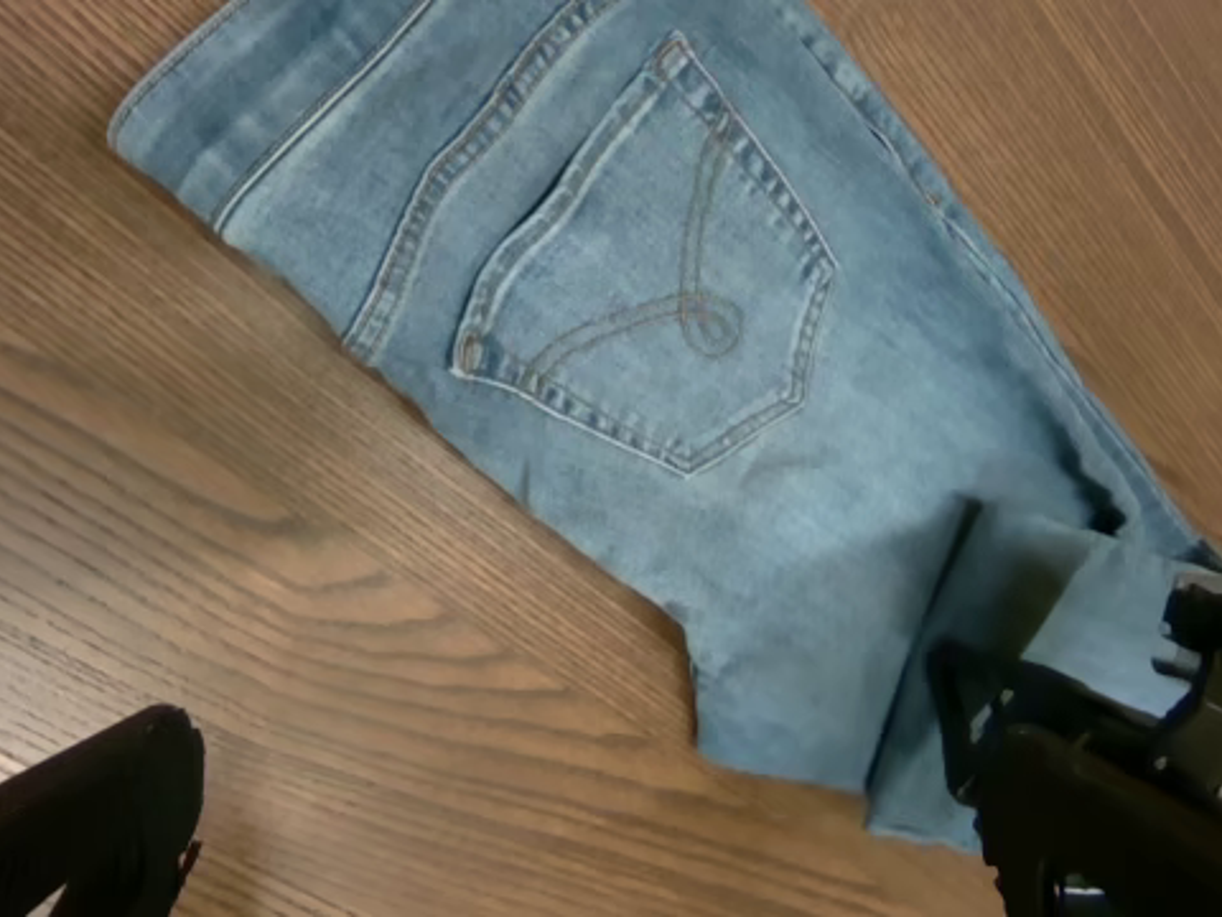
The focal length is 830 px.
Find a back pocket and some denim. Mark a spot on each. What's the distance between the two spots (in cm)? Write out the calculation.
Back pocket: pixel (650, 294), depth ≈ 32.4 cm
Denim: pixel (609, 217), depth ≈ 31.6 cm
Offset in the image plane ≈ 3.2 cm
Depth offset = 32.4 - 31.6 = 0.8 cm
Distance = √(offset in the image plane² + depth offset²) = √(3.2² + 0.8²) = 3.3 cm
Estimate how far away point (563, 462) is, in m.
0.328
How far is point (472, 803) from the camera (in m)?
0.343
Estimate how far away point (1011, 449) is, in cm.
40.8
